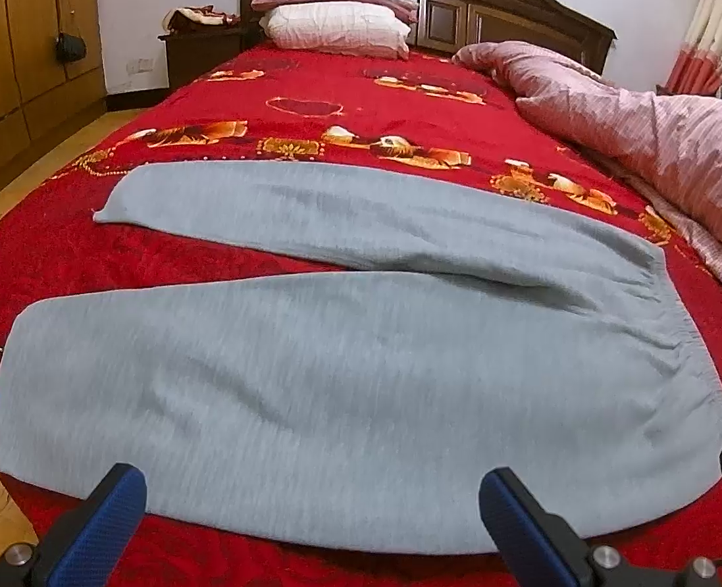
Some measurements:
I need to know which is nearer the camera, the point at column 426, row 118 or the point at column 313, row 167. Answer: the point at column 313, row 167
distance from camera to the point at column 151, row 105 in m? Answer: approximately 2.114 m
what is distance of the point at column 522, row 404 to the camera
Give it in m. Answer: approximately 0.239 m
Let me know the depth of the point at column 258, row 360. Give it in m. Answer: approximately 0.231 m
Say the depth of the point at column 506, row 492. Give it in m. Answer: approximately 0.090 m
